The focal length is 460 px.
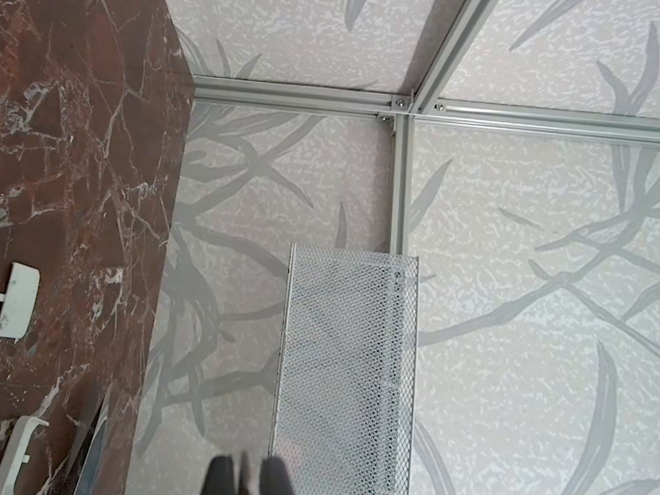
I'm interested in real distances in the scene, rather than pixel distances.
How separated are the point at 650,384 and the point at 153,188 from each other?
0.778 meters

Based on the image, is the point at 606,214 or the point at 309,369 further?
the point at 606,214

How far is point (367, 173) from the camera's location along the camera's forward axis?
794mm

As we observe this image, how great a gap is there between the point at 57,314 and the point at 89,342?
0.277 ft

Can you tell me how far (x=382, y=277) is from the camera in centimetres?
72.0

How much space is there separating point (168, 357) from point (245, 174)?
0.311 meters

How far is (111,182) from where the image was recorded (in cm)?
44.6

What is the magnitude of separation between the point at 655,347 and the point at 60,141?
864 mm

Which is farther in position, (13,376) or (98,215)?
(98,215)

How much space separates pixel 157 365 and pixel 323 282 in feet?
0.959

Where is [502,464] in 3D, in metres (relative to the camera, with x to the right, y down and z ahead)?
(0.242, 0.294, 0.737)

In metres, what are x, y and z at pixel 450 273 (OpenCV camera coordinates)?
(0.186, 0.037, 0.782)

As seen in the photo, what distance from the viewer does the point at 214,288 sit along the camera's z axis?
2.417 ft

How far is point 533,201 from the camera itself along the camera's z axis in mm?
818

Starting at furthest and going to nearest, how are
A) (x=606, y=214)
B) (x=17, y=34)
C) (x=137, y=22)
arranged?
(x=606, y=214) > (x=137, y=22) > (x=17, y=34)

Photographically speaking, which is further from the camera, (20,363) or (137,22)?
(137,22)

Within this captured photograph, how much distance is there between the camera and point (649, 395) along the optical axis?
2.556 feet

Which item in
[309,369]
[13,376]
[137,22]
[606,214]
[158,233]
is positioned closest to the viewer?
[13,376]

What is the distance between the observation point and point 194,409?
0.701 metres

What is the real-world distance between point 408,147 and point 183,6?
40.6cm

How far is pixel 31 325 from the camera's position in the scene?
330mm

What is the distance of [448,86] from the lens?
2.539 ft

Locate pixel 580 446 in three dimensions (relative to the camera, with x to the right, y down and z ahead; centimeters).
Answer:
(35.4, 26.8, 75.5)
